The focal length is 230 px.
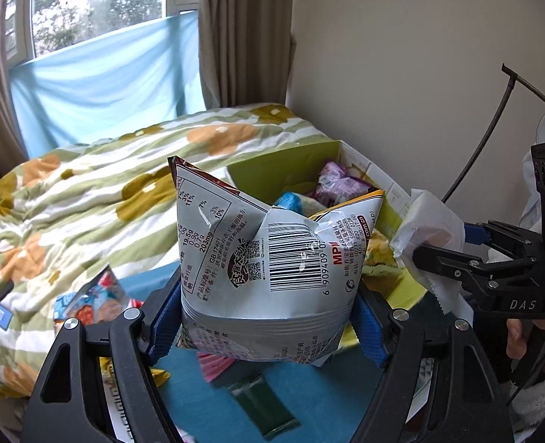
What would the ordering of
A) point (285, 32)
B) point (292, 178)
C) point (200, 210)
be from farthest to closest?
point (285, 32) → point (292, 178) → point (200, 210)

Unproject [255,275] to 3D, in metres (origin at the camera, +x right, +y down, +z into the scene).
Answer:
(-0.006, 0.021, 0.088)

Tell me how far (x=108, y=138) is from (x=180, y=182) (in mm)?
1319

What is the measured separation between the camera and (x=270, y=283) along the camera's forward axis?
0.280 feet

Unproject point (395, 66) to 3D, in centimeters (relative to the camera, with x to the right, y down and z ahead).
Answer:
(49.8, -61.2, 67.6)

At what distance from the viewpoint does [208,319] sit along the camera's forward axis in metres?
0.081

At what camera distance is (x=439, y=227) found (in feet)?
0.559

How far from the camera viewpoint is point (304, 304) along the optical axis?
0.265ft

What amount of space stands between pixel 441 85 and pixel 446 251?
0.777 m

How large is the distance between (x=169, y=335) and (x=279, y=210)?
0.237 feet

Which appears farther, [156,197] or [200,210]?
[156,197]

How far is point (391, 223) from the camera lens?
37.7 cm

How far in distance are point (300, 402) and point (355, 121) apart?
1.117 m

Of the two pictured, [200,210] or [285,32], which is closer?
[200,210]

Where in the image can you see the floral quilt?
(80, 189)

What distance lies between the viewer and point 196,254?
0.288 ft

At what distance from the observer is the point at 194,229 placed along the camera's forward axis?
0.090 meters

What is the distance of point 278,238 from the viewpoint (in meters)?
0.093
